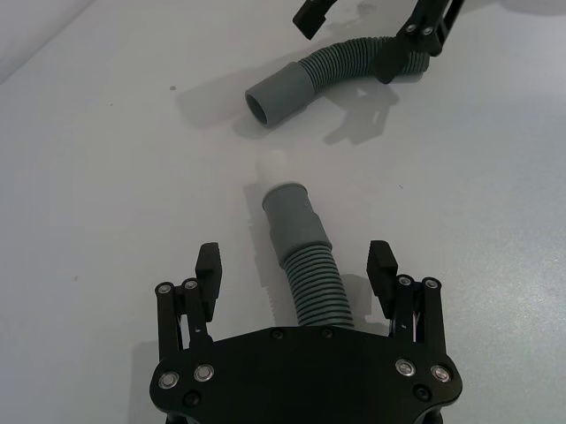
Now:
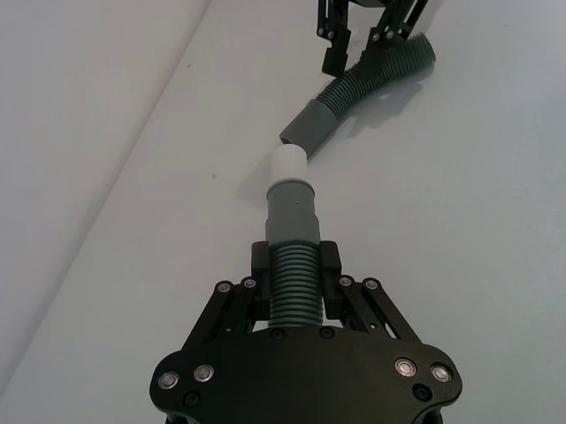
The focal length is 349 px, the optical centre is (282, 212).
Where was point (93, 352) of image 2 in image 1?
out of view
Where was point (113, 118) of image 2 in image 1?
out of view
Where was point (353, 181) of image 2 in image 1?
[333, 152]
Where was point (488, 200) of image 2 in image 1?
[457, 220]
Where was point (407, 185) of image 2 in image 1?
[386, 176]
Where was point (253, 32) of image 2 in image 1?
out of view
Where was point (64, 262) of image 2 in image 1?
out of view
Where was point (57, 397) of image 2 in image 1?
out of view
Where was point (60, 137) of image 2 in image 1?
out of view
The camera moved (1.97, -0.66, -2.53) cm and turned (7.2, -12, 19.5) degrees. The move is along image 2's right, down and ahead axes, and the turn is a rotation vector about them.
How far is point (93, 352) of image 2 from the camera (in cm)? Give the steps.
Match in image 1: out of view, so can't triangulate
Depth ≈ 28.3 cm
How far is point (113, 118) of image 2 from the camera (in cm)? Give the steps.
Match in image 1: out of view, so can't triangulate
Depth ≈ 45.3 cm
